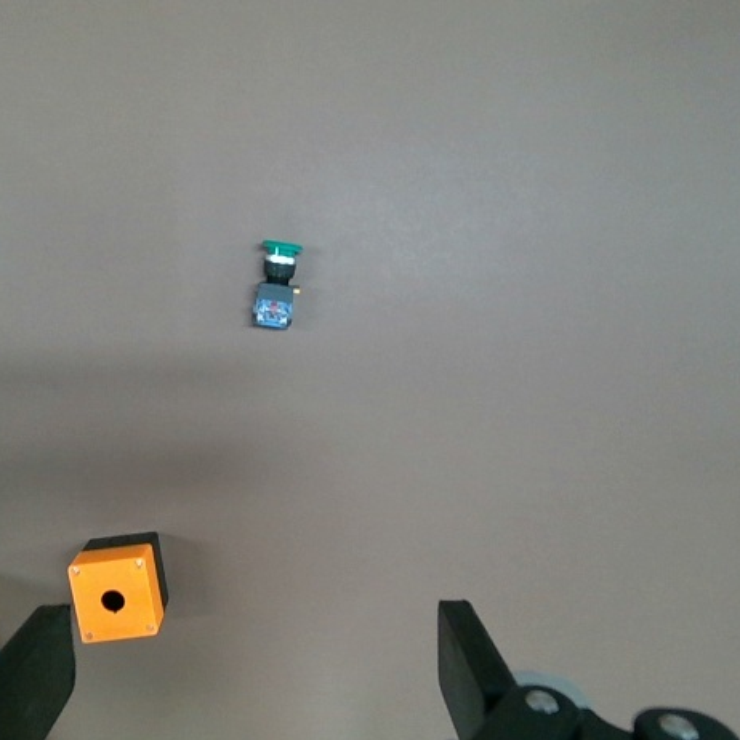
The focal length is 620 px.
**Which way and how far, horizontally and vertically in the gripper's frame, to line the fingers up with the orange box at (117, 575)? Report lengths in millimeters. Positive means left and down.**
(+150, +160)

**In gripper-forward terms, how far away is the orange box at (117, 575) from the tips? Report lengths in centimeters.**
38.9

